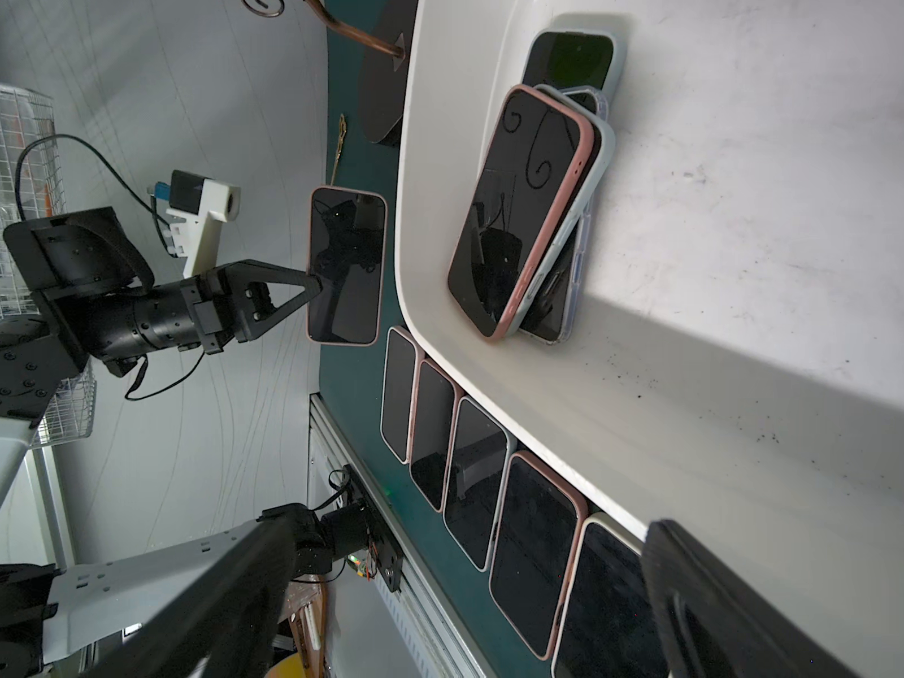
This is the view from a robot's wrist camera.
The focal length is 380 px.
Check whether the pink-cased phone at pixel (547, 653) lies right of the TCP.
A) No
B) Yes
B) Yes
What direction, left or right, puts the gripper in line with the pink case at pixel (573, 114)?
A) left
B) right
B) right
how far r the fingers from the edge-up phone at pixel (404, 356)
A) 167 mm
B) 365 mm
B) 365 mm
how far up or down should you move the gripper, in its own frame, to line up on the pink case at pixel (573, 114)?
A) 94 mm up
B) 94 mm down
A) 94 mm up
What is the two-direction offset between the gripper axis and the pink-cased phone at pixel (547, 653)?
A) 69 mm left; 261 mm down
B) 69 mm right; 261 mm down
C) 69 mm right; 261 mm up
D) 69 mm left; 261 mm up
B) 69 mm right; 261 mm down
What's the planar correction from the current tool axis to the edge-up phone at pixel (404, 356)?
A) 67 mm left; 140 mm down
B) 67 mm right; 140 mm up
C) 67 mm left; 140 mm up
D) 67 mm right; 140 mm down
A) 67 mm left; 140 mm down
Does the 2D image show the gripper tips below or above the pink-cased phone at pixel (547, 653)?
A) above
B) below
A) above
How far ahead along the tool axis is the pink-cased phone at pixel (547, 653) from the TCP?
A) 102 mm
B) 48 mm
A) 102 mm
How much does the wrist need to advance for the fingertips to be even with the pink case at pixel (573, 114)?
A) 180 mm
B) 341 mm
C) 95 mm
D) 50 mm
A) 180 mm
